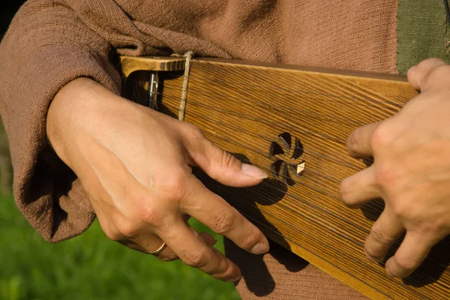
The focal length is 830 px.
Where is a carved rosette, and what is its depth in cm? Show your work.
Pixel: (286, 159)
Edge pixels: (285, 132), (289, 185)
Size in the image = sqrt((289 - 285)^2 + (185 - 132)^2) = 53 px
True size ≈ 3.8 cm
Depth = focal length * true size / size in the image = 830 * 3.8 / 53 = 59.5 cm
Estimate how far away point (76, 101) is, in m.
0.569
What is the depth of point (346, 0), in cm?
60.5
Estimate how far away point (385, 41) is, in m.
0.588
